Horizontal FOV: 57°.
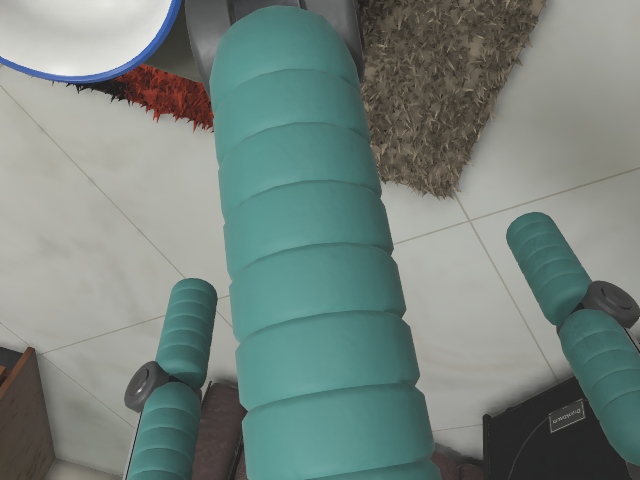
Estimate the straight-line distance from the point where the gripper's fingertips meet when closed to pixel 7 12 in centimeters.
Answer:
21.9

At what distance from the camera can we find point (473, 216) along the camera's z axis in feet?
3.077

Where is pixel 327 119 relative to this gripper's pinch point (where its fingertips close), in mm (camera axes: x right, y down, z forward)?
(-5, 4, -121)

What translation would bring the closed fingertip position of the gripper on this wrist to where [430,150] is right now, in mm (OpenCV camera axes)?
(154, -114, 682)

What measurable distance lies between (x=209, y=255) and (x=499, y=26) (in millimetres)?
650

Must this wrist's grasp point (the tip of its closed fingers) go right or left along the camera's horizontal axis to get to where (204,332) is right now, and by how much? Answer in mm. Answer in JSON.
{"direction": "left", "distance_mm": 42}

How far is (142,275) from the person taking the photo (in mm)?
1190

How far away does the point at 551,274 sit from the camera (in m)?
0.167

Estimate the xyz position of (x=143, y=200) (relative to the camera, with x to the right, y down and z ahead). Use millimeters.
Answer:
(-313, -70, 1049)

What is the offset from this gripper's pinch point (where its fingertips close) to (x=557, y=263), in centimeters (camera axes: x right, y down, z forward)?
(6.2, 2.2, -0.7)

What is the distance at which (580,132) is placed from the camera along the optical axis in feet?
2.652

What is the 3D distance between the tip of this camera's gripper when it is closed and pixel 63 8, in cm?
21.0

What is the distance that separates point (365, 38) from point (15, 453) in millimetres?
1413

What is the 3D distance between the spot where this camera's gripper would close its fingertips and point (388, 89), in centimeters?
65.4

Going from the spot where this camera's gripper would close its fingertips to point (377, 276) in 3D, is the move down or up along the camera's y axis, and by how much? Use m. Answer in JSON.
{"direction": "down", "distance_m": 0.019}

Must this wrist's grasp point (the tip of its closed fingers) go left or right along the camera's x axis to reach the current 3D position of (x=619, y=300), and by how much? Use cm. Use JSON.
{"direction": "right", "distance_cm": 7.4}

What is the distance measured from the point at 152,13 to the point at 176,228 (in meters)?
0.826

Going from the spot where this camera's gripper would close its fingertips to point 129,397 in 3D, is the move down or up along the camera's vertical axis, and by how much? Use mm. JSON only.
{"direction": "down", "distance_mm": 61}

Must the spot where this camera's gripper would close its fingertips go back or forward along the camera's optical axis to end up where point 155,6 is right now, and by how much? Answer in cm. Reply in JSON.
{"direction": "forward", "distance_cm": 10.6}

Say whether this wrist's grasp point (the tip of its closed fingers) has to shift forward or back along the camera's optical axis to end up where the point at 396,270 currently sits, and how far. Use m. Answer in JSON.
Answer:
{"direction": "back", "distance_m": 0.122}
